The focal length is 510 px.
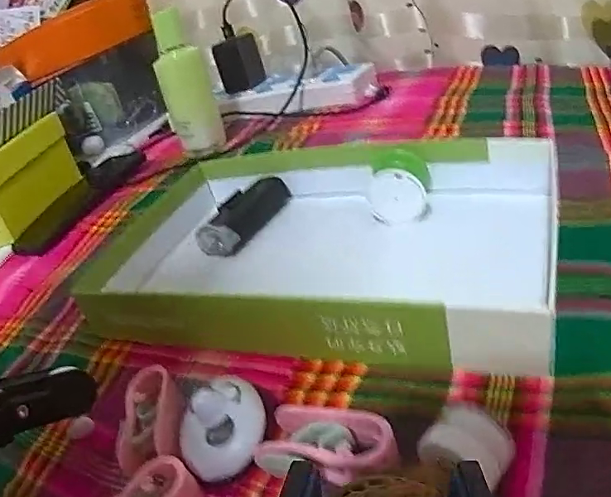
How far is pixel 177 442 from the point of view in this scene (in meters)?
0.189

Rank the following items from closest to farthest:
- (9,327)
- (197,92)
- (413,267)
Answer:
(413,267) < (9,327) < (197,92)

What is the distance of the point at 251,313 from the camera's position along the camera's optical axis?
0.213 metres

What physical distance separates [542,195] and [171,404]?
22.7 cm

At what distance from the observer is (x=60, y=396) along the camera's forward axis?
0.585ft

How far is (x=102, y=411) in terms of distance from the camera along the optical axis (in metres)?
0.229

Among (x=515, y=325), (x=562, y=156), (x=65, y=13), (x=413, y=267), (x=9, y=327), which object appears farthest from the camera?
(x=65, y=13)

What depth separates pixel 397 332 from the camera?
0.188m

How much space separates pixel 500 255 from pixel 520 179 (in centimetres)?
6.4

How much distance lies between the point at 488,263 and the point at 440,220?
49 mm

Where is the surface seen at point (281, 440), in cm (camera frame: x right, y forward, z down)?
(-1.0, 18.4, 7.2)

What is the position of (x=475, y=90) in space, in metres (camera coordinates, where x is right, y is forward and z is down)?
(0.161, 0.471, -0.162)

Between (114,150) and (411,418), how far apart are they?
62.4 cm

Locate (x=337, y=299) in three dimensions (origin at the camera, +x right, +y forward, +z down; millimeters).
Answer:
(12, 191, 19)

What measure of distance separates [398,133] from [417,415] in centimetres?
28.3

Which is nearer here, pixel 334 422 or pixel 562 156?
pixel 334 422

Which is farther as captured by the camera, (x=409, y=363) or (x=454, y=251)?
(x=454, y=251)

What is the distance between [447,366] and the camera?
18.8 centimetres

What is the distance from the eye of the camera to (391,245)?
0.891 feet

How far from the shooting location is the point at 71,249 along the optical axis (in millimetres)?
412

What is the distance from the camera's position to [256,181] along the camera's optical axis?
0.341 metres

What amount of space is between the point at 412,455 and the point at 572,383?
67mm

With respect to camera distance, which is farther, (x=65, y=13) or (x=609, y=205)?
(x=65, y=13)
